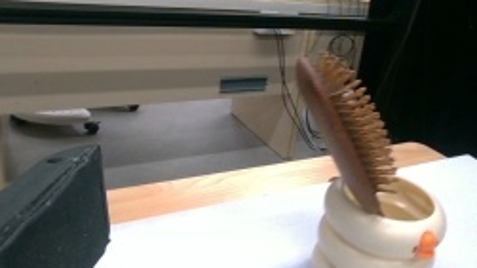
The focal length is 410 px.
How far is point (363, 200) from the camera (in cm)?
31.3
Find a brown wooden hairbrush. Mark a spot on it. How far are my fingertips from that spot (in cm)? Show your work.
Where the fingertips would meet: at (288, 162), depth: about 11.4 cm
Brown wooden hairbrush: at (343, 111), depth: about 28.3 cm
Ahead = object depth - fingertip depth = 28.3 - 11.4 = 16.9 cm
Right of the fingertips: about 5.1 cm
Down from the fingertips: about -2.4 cm
Straight-line distance = sqrt(ahead^2 + right^2 + down^2) = sqrt(16.9^2 + 5.1^2 + (-2.4)^2) = 17.8 cm
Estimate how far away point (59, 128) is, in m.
1.941
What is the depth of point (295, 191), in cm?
52.9
